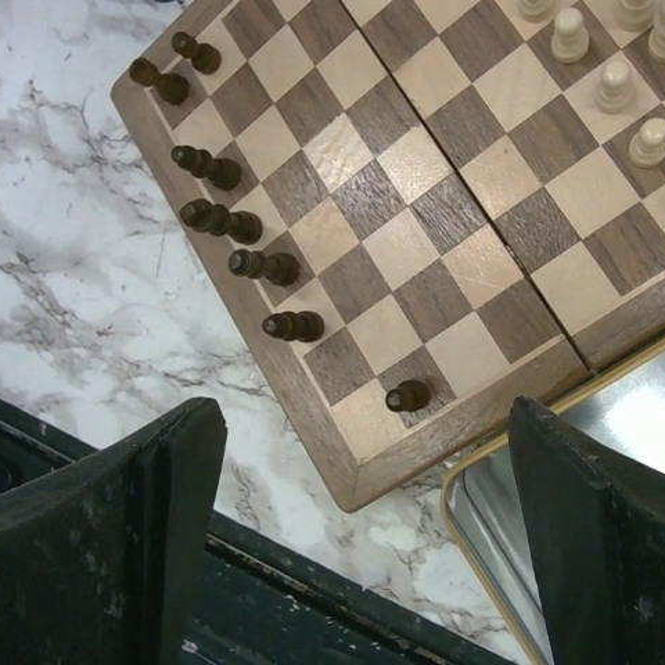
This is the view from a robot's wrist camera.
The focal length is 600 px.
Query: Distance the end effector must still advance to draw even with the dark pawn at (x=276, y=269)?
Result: around 13.9 cm
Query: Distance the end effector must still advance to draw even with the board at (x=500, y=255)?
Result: around 12.9 cm
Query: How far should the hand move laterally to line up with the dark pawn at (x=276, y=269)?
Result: 4.9 cm left
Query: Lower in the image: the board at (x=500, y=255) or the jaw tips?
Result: the jaw tips
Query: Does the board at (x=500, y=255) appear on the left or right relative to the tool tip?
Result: right
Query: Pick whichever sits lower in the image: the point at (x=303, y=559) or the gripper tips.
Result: the point at (x=303, y=559)
